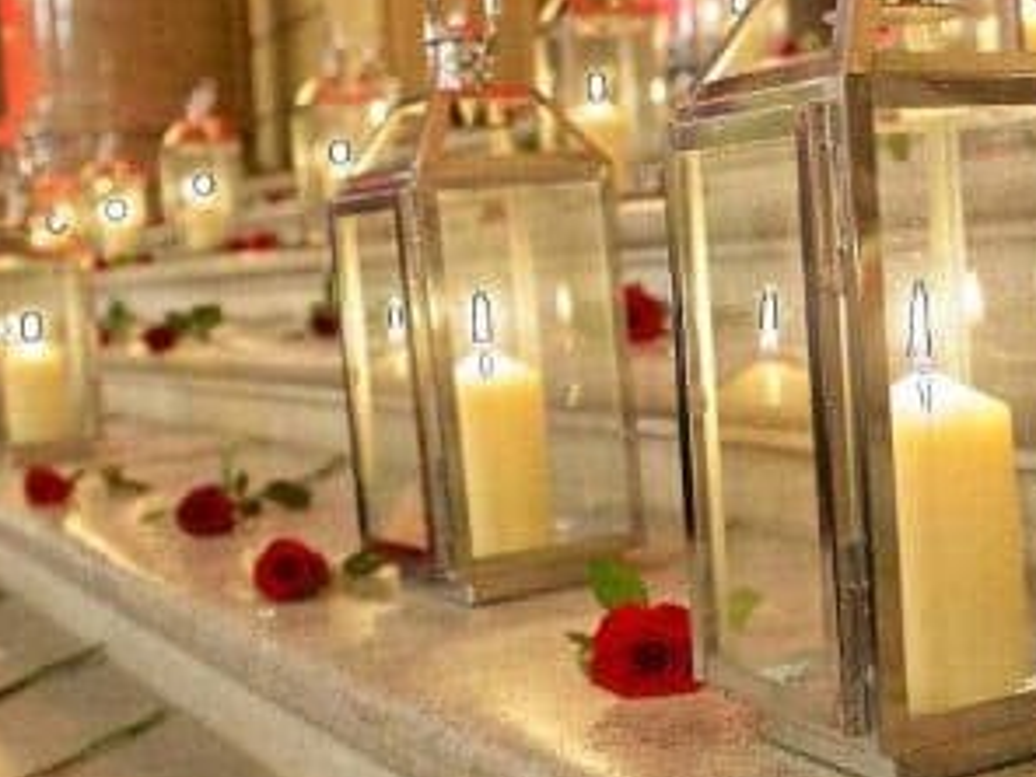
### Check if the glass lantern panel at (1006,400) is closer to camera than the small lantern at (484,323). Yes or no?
Yes.

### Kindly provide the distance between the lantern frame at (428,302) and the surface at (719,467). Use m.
About 0.41 meters.

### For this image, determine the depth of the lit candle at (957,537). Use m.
About 1.32 meters.

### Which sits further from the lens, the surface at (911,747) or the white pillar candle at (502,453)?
The white pillar candle at (502,453).

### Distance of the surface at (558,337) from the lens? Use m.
About 1.80 meters.

